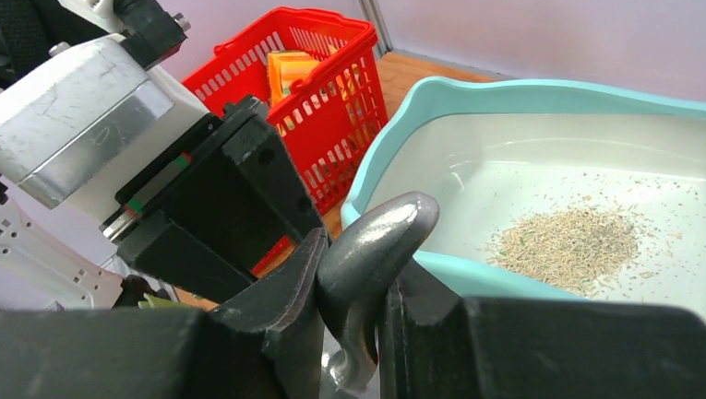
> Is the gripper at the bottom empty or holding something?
Holding a metal handle
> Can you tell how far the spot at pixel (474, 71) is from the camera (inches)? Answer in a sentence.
The range from the camera to the spot at pixel (474, 71) is 31.9in.
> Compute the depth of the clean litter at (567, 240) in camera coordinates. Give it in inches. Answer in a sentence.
Seen from the camera, the clean litter at (567, 240) lies at a depth of 19.7in.
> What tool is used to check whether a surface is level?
A spirit level
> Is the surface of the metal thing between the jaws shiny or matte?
Shiny
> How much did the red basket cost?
Can't tell from the photo
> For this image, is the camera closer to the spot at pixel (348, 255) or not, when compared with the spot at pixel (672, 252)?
Yes.
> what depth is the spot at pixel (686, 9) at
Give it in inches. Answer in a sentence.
The distance between the lens and the spot at pixel (686, 9) is 19.0in.
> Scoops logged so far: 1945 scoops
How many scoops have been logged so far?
1945 scoops
